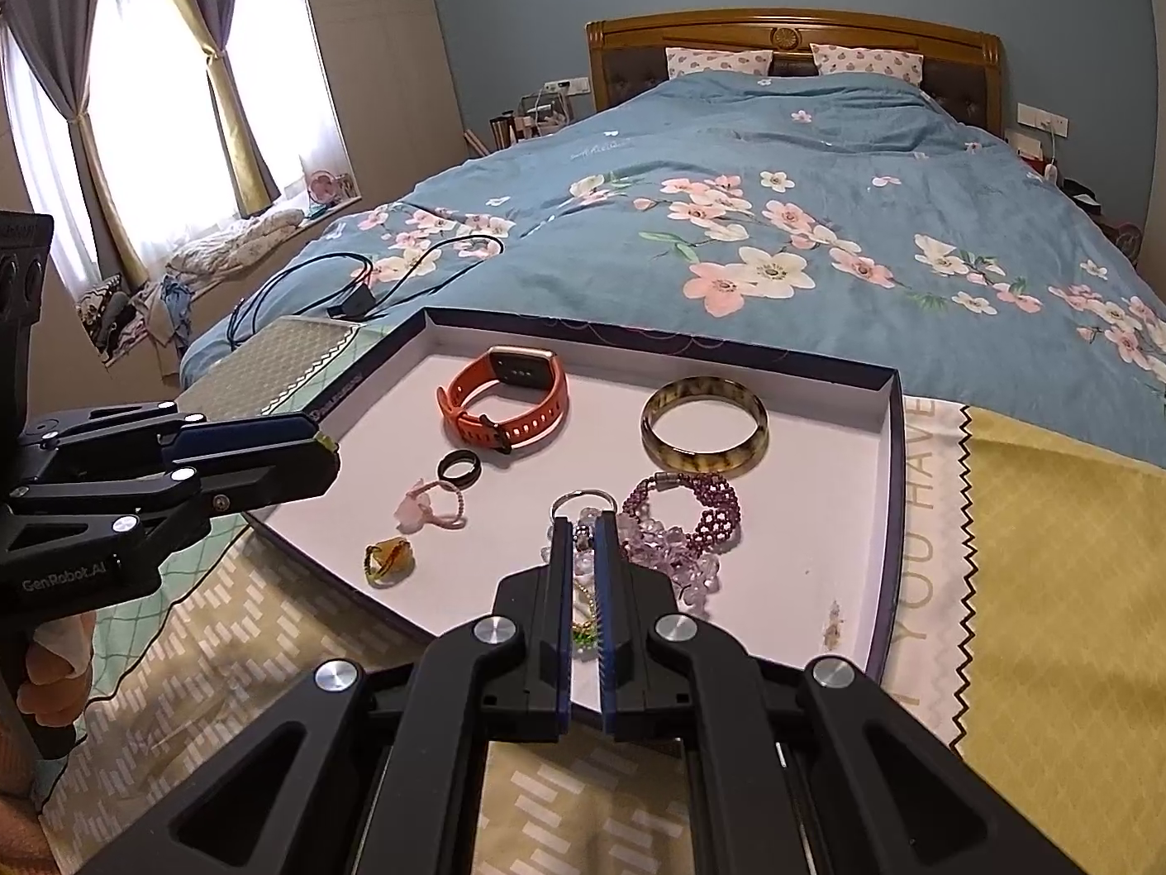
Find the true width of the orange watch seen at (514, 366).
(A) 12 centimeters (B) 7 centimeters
B
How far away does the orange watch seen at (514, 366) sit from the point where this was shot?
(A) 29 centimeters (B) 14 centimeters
A
